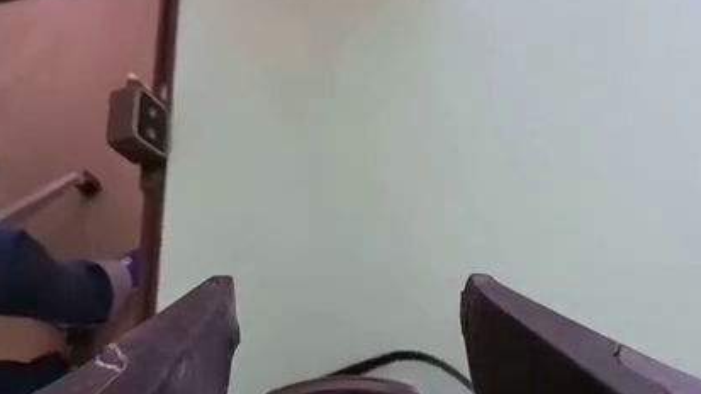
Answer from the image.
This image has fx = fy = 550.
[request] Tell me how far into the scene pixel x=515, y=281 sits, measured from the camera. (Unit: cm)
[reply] 36
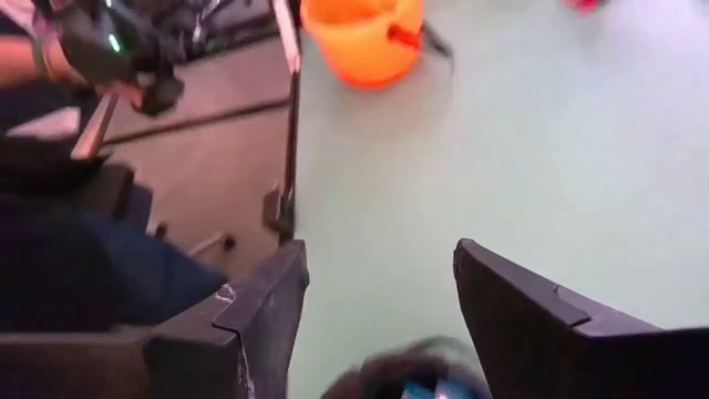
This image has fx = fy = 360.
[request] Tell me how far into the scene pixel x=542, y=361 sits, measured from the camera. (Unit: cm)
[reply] 7
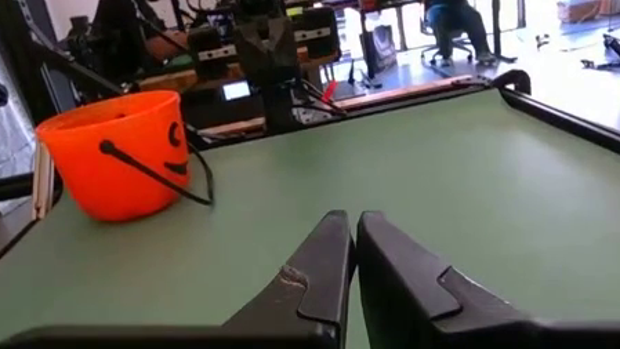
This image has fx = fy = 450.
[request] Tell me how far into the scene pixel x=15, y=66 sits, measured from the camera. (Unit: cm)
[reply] 68
